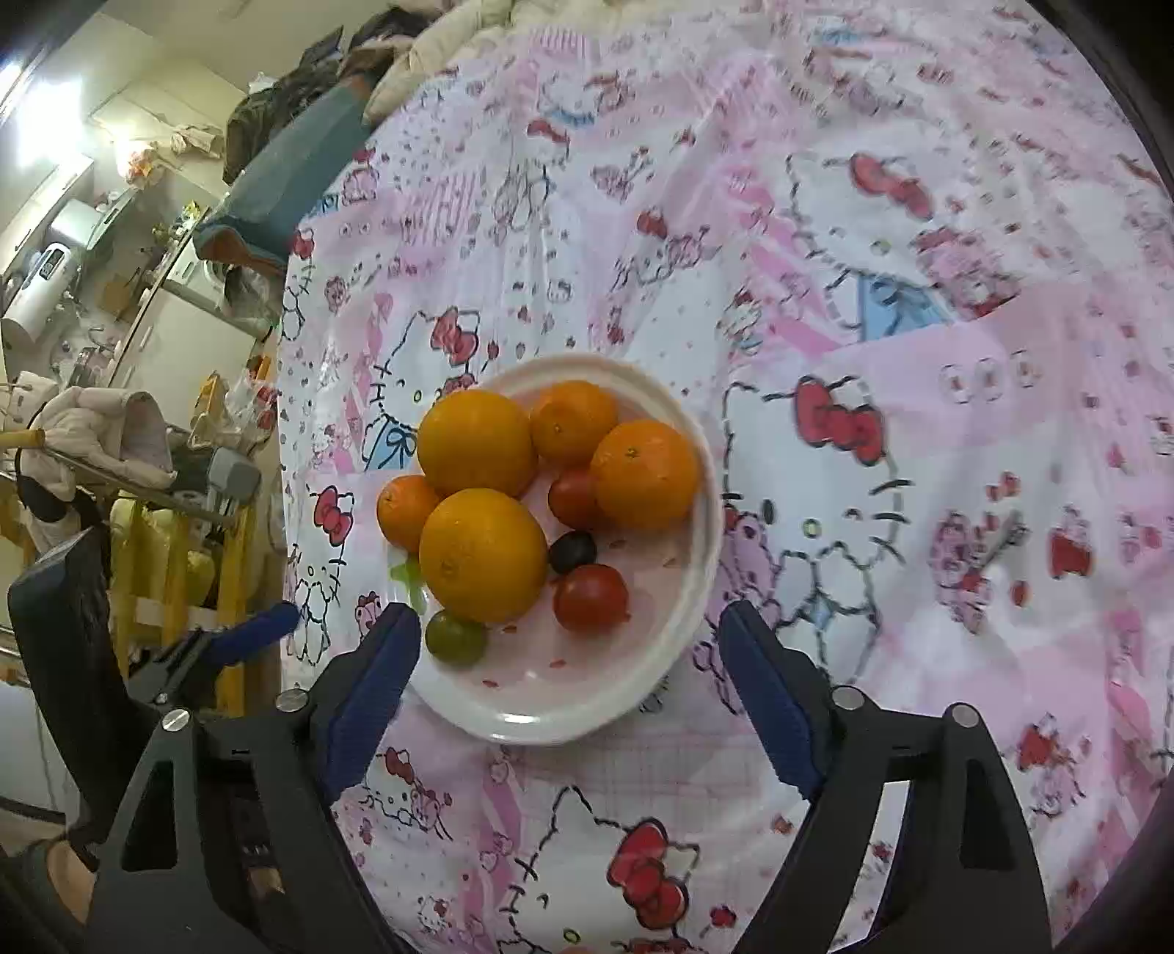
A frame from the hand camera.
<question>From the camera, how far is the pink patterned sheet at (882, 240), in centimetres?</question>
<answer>about 16.5 centimetres</answer>
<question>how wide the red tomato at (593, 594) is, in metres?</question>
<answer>about 0.032 metres</answer>
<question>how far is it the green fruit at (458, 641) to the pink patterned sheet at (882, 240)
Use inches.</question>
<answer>about 11.9 inches</answer>
